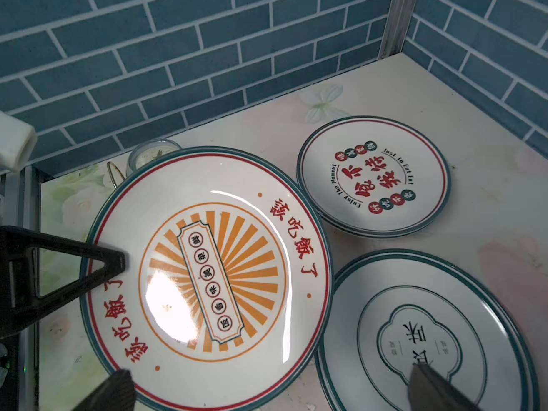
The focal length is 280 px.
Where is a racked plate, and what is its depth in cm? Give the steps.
Position in the image: (211, 315)
Endpoints: (123, 273), (329, 297)
Apparent size = √((329 − 123)² + (297 − 273)²) = 207 px
Actual size ≈ 17.2 cm
Depth = focal length × actual size / apparent size = 280 × 17.2 / 207 = 23.3 cm
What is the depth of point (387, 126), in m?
0.431
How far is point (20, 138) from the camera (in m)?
0.192
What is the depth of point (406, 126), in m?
0.421
